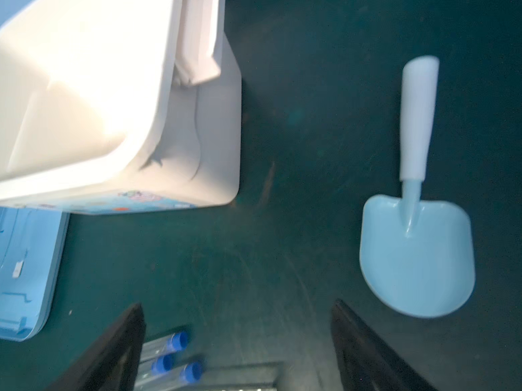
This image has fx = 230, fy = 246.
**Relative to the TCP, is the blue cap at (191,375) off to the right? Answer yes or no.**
No.

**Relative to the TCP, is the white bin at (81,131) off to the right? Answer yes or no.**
No.

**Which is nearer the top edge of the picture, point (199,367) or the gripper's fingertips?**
The gripper's fingertips.

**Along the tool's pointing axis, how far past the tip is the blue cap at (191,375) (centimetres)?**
About 6.2 cm.

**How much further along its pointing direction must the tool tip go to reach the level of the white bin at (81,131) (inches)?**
About 12.6 in.

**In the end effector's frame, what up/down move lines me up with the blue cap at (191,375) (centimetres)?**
17.9 cm down.

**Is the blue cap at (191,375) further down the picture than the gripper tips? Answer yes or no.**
Yes.

